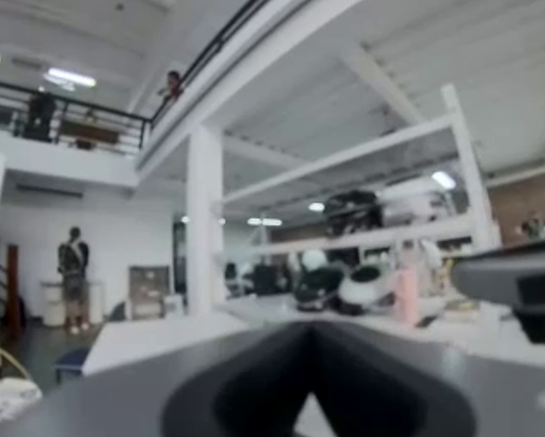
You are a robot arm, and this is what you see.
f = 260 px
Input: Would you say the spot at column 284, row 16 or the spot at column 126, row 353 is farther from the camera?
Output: the spot at column 284, row 16
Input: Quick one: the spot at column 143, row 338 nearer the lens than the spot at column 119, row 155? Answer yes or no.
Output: yes
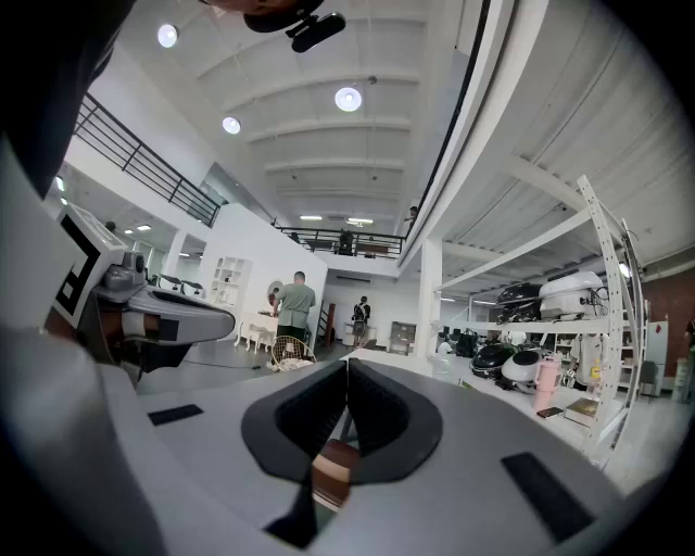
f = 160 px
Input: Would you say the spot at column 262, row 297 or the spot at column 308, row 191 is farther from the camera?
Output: the spot at column 308, row 191
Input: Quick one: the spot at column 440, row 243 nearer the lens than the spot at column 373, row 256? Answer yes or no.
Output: yes
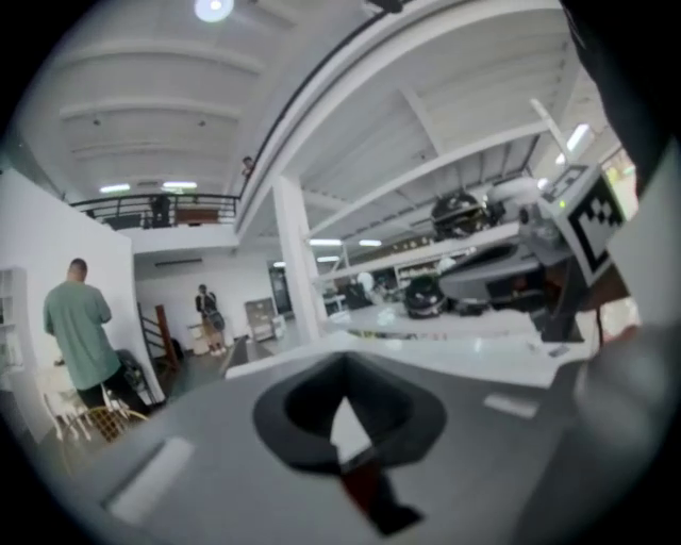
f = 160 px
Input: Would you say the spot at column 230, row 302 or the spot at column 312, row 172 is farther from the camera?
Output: the spot at column 230, row 302
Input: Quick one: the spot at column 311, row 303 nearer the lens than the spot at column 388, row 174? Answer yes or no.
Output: yes
